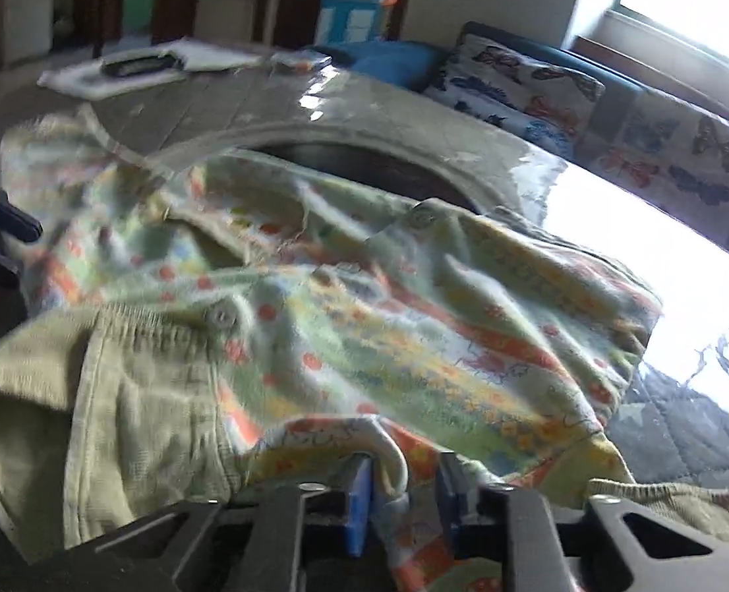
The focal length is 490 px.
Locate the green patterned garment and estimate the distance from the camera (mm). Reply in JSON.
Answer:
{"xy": [402, 326], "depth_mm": 246}

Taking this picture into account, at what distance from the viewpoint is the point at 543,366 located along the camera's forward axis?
0.229m

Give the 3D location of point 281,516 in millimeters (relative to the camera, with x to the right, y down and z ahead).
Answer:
(-15, 38, 78)

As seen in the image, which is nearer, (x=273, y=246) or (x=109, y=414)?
(x=109, y=414)

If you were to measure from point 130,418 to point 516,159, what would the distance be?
18.89 inches

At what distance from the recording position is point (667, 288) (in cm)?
35.6

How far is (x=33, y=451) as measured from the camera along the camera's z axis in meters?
0.151

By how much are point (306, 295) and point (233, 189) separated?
124 mm

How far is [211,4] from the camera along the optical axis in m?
2.662

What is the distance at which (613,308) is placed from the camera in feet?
0.920

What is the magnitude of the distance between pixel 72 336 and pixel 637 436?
272 mm

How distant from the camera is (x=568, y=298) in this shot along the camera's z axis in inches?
11.22

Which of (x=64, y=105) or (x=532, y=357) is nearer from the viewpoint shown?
(x=532, y=357)

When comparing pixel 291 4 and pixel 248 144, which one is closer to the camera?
pixel 248 144

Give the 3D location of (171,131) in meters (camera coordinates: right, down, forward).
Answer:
(-0.185, -0.159, 0.426)

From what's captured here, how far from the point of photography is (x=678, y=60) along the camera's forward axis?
1829mm

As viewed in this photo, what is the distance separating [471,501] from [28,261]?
0.909 feet

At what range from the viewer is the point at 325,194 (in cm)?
32.6
